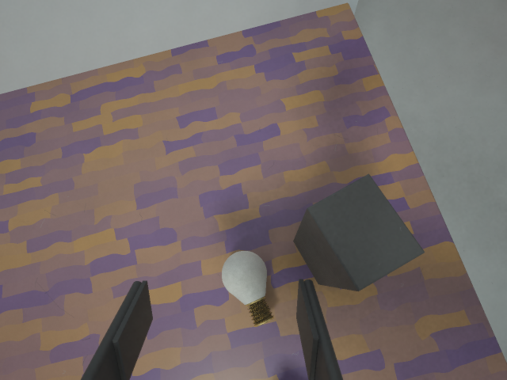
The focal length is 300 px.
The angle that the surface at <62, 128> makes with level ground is 0 deg.
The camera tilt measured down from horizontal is 73 deg.
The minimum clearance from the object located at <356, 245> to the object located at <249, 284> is 3.0 centimeters.
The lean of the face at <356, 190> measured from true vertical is 90 deg.
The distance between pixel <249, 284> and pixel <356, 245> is 11.2 centimeters.
